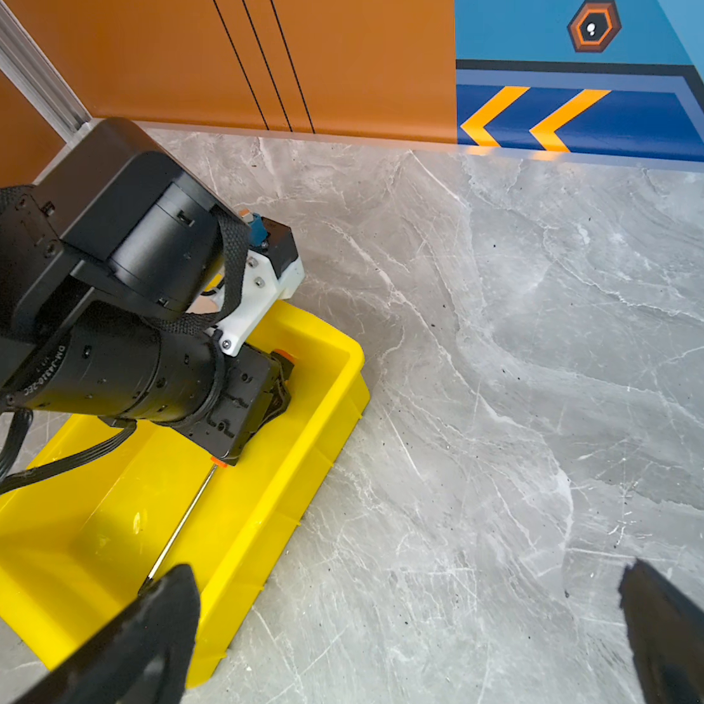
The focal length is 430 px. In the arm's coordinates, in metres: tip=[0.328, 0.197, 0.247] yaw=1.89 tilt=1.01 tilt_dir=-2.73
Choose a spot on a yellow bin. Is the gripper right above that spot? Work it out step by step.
Yellow bin: at (61, 550)
Where the gripper would land: (455, 601)
Gap right in the picture ≈ -0.304 m
Gap up in the picture ≈ 0.036 m
Picture right, in the arm's axes = (cos(yaw), sin(yaw)) = (cos(1.89), sin(1.89)) = (-0.314, 0.949)
Picture up, in the arm's axes = (-sin(yaw), cos(yaw)) = (-0.949, -0.314)
Move = gap right * picture right + gap up * picture up = -0.304 * (-0.314, 0.949) + 0.036 * (-0.949, -0.314) = (0.061, -0.300) m
Goal = tip + move = (0.328, 0.197) + (0.061, -0.300) = (0.389, -0.103) m
Length of the move = sqrt(0.061^2 + (-0.300)^2) = 0.306 m
Lined up (within 0.02 m)? 0.306 >= 0.02, so no
